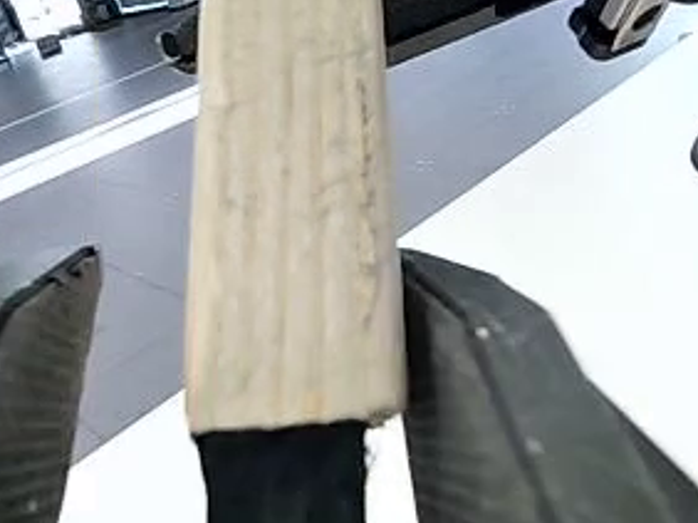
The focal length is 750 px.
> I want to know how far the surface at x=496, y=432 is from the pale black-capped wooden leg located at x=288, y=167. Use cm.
4
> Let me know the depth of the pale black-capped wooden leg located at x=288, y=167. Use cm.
9
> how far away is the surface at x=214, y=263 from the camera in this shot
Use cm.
8
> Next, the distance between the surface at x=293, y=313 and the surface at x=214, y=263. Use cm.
1
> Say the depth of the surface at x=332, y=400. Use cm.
8
